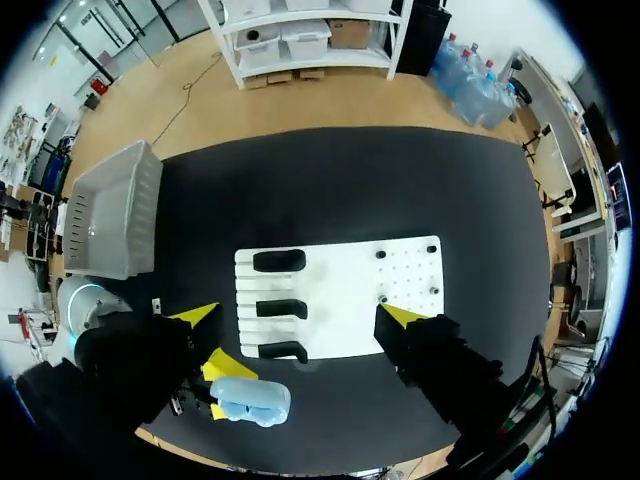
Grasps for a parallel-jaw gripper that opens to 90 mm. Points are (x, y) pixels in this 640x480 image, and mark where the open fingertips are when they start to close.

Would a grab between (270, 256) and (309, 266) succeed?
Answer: No

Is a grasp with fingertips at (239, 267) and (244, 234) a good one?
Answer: No

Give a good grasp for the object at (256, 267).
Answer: [[280, 244], [282, 280]]

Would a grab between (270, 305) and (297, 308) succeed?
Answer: No

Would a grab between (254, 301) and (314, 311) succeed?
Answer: Yes

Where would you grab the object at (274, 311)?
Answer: [[282, 291], [284, 321]]

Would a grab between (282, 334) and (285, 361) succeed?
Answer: Yes

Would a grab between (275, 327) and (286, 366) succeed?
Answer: Yes

